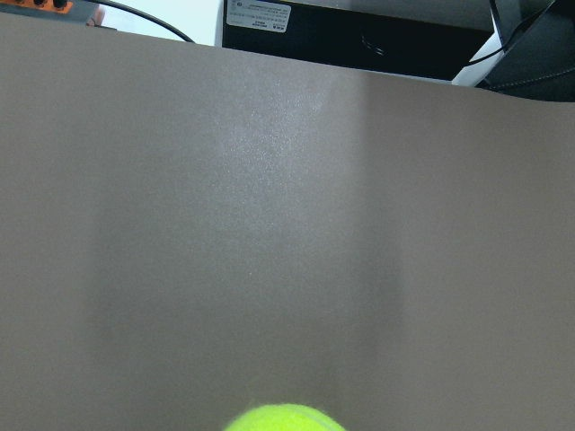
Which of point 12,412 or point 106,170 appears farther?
point 106,170

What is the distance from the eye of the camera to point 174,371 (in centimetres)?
20.0

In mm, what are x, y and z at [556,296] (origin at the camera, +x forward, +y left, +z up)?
(249, -162, -50)

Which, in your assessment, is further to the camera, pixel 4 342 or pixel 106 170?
pixel 106 170

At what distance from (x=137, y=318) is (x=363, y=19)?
0.947ft

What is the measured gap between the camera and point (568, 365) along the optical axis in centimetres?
23.7

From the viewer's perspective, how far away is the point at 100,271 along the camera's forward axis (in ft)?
0.683

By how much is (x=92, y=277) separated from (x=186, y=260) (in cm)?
4.6

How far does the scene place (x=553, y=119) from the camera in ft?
0.953

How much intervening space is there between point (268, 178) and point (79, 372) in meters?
0.136

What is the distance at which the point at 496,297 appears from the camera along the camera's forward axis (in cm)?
24.2

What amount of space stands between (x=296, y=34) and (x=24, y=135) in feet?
0.742

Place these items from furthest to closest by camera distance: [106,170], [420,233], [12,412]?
[420,233] > [106,170] > [12,412]

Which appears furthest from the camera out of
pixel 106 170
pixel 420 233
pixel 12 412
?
pixel 420 233

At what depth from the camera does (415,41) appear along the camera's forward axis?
0.363 metres

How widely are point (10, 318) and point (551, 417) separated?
0.284m

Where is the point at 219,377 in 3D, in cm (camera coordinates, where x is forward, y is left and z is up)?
(20.3, 3.3, -8.0)

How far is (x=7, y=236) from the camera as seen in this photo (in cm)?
20.6

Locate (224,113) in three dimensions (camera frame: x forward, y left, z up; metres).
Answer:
(0.247, 0.038, 0.060)

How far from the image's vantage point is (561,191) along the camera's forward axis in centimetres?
27.3

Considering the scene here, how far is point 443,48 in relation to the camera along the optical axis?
1.219 feet

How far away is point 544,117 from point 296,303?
22.1 cm

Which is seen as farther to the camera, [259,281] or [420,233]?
[420,233]
